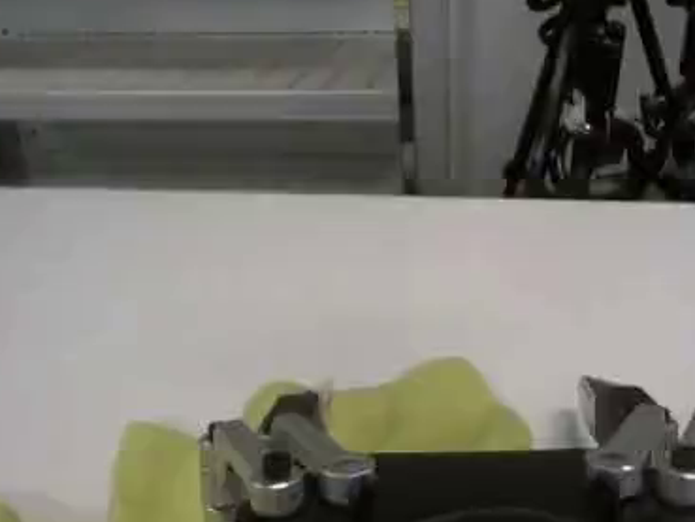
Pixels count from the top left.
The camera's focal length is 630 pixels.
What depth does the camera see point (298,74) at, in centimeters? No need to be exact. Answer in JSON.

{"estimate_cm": 94}

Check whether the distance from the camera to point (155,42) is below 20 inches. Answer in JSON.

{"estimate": false}

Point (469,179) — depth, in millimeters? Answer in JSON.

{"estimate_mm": 1367}

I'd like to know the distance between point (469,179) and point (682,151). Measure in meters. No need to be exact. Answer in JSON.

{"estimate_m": 0.53}

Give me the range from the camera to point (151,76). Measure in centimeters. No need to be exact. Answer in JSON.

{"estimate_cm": 99}

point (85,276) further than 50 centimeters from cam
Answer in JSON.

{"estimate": false}

